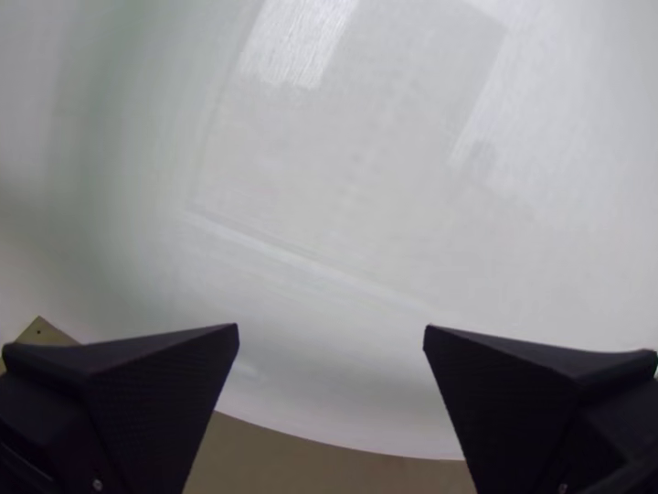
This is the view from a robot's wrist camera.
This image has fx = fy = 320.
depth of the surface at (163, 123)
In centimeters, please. 26.2 centimeters
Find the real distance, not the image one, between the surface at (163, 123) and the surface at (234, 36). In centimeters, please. 10.8 centimeters
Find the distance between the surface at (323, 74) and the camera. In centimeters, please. 25.1 centimeters
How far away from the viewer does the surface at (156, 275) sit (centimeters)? 33.5 centimeters
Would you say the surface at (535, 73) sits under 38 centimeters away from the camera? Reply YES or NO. YES
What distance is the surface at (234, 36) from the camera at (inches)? 9.1 inches
